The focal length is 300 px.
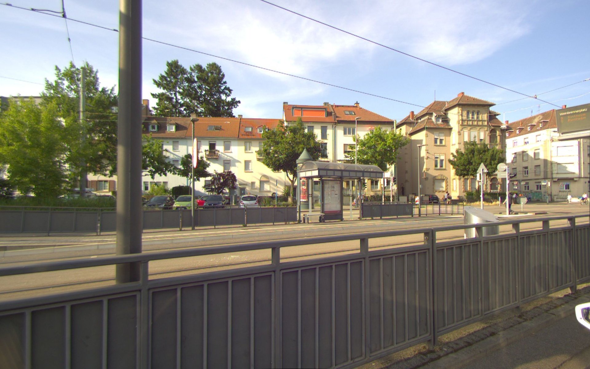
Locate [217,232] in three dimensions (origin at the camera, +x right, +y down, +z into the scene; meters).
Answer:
(-2.80, 1.53, 10.57)

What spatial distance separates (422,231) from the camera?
12.0m

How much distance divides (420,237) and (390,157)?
3126cm

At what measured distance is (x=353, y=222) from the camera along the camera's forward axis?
14025mm

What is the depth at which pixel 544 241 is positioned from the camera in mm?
3542

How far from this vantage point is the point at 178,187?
4113 centimetres

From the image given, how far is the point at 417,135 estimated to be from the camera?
176 feet

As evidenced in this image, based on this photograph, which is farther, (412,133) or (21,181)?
(412,133)

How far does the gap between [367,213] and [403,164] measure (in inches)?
1648

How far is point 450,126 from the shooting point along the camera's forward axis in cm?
5131

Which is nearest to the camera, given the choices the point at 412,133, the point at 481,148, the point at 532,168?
the point at 481,148

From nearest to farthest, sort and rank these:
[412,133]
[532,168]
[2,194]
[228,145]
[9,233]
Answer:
[9,233] < [2,194] < [228,145] < [412,133] < [532,168]

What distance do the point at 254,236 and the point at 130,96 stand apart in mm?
9563

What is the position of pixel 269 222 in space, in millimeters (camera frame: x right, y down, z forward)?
(-1323, 1642, 14332)

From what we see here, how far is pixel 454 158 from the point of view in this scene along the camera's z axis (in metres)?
45.1

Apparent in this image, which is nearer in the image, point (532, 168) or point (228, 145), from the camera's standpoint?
point (228, 145)

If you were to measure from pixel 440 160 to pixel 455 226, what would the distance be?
54824mm

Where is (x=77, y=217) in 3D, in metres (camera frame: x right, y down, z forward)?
(-7.86, 1.07, 10.84)

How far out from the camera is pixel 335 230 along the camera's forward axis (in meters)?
12.5

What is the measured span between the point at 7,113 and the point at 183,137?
1088 inches

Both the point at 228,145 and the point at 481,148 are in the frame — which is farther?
the point at 228,145

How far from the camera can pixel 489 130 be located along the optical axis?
5254 cm

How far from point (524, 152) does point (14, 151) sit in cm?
8374
